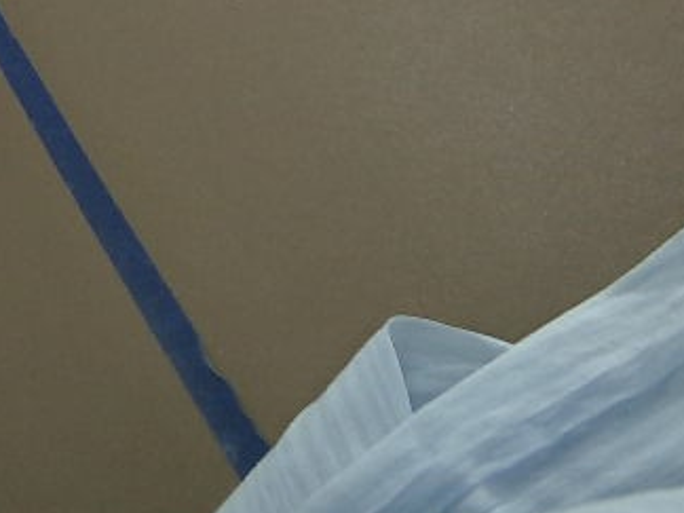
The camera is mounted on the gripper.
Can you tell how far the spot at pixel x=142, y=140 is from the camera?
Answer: ~0.290 metres
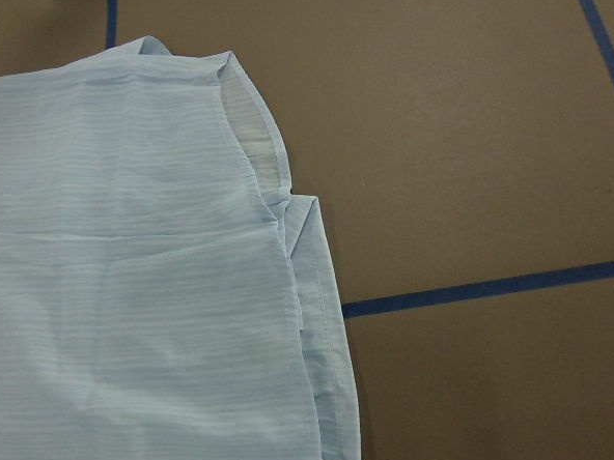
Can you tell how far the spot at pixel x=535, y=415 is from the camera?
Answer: ~0.281 metres
